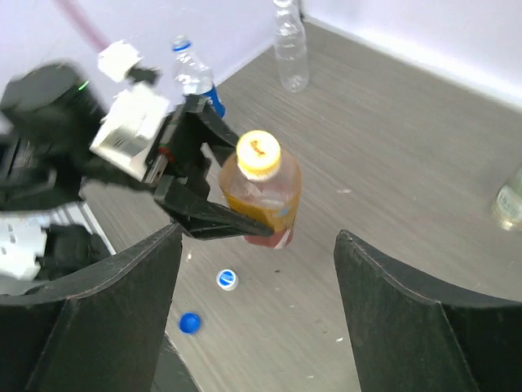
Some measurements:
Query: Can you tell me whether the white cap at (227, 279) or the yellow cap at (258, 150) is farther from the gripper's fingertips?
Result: the white cap
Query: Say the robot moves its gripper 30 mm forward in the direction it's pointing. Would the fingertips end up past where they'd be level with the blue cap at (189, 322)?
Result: nope
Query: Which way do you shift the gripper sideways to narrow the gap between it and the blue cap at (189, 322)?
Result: left
